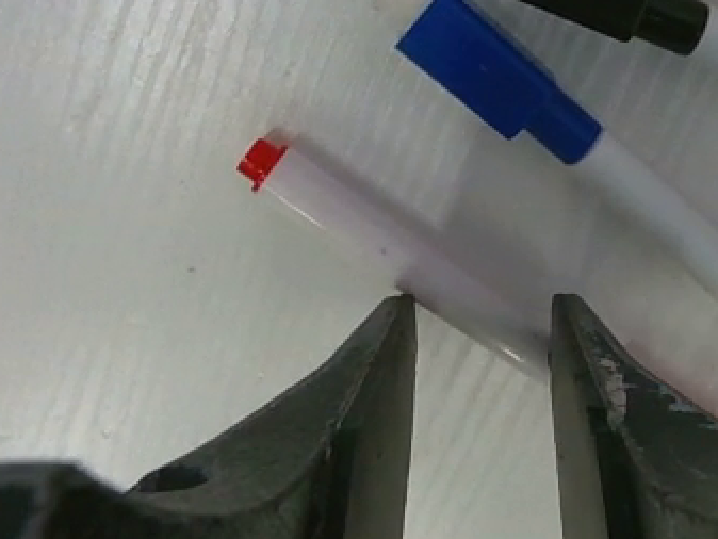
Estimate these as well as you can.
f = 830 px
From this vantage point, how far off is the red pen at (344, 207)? 14.8 cm
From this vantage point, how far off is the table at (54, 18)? 14.1 cm
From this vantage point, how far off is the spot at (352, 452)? 8.5 cm
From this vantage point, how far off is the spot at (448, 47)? 12.2 cm
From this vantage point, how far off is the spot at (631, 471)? 7.4 cm
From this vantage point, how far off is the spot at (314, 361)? 16.3 cm
